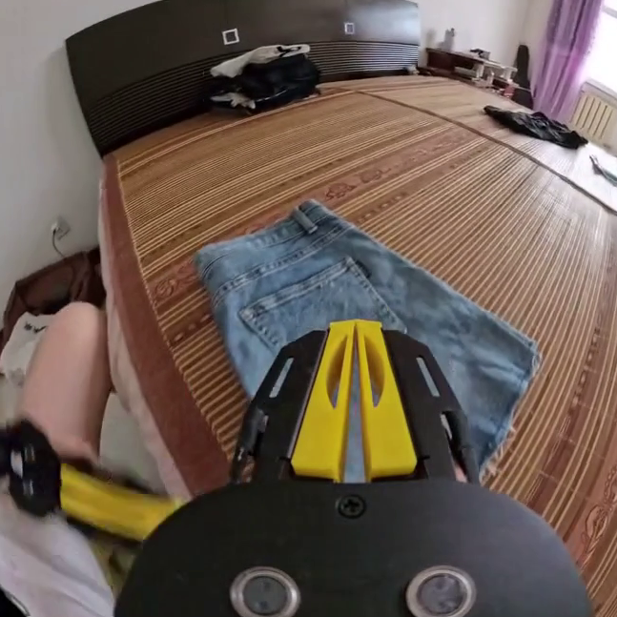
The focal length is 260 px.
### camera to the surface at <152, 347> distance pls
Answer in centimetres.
approximately 45.1 cm

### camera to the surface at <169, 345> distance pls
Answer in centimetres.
approximately 44.8 cm

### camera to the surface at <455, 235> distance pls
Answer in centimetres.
approximately 52.2 cm

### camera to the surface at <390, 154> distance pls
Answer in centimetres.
approximately 73.8 cm

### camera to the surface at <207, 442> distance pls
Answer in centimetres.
approximately 35.5 cm

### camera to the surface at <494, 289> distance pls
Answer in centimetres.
approximately 43.3 cm

